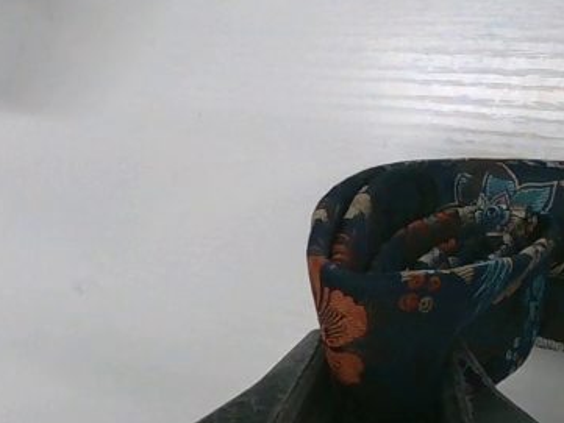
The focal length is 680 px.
**What's the camera depth reading for the spot at (282, 97) in m? Just the number.**
0.243

**Tell me how far into the scene the spot at (324, 312) sits, measured from the camera. [m] Just the number.**
0.114

**How far away from the viewer does the spot at (141, 316) sit in m? Just the number.**
0.277

**How much distance lies between the spot at (282, 97) and the spot at (36, 223), point to point in m? Just the number.**
0.123

**in the picture how much farther away the spot at (55, 136) is than the spot at (271, 384)
[m] Just the number.**
0.184

**distance from camera to the spot at (272, 255) in m? Just the number.**
0.247

**Is distance camera to the spot at (36, 223) smaller than 0.2 metres? True or false?**
False.

